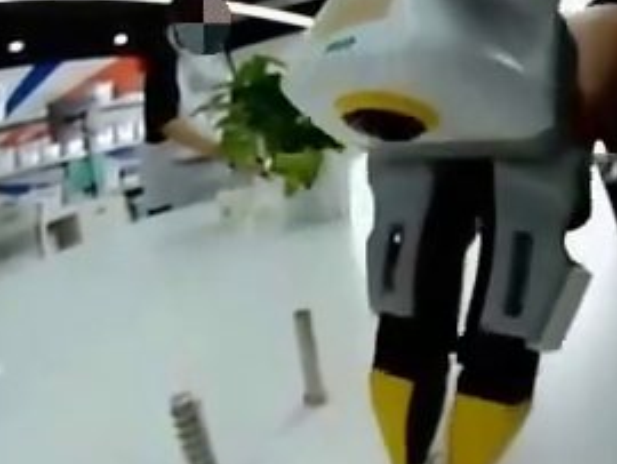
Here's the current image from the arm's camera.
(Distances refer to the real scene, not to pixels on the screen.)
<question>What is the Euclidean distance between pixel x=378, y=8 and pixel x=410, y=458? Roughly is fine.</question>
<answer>~15 centimetres</answer>
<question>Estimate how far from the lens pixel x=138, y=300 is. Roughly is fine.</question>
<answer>58 centimetres.</answer>
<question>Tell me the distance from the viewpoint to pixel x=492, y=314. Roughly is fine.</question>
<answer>15 centimetres from the camera.</answer>
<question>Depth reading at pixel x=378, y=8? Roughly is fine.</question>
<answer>It's 11 centimetres away.</answer>
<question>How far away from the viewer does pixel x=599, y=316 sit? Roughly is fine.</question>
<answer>Estimated at 35 centimetres.</answer>
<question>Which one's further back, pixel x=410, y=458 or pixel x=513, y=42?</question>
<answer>That's pixel x=410, y=458.</answer>
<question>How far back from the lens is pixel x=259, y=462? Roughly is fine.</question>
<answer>Approximately 23 centimetres.</answer>
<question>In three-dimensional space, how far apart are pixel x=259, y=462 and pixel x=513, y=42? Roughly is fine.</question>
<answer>Just about 22 centimetres.</answer>
